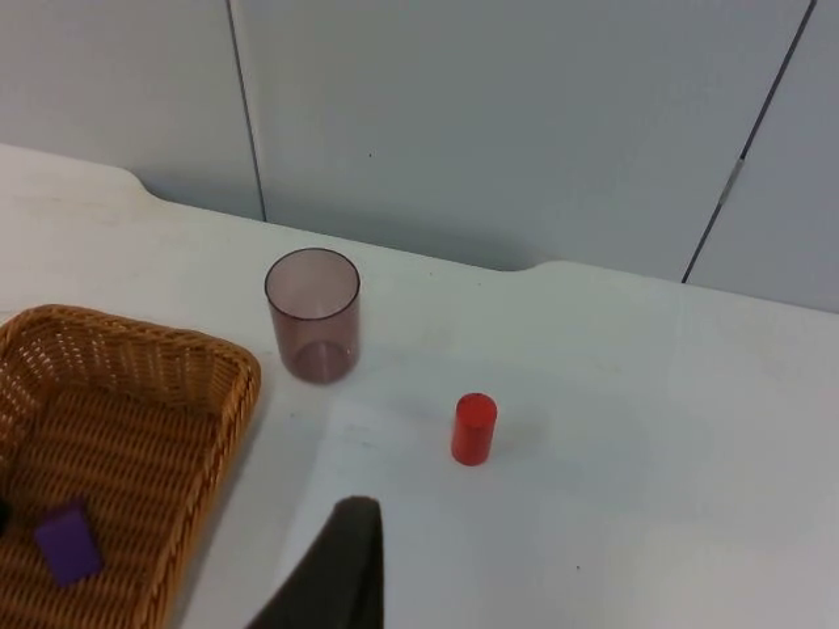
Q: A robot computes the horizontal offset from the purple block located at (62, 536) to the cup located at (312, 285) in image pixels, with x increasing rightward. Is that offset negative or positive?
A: Positive
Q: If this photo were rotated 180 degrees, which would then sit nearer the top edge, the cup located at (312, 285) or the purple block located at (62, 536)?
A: The purple block
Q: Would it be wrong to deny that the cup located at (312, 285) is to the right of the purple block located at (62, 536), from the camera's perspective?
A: Yes
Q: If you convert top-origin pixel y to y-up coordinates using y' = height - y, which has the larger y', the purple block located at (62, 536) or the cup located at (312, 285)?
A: The cup
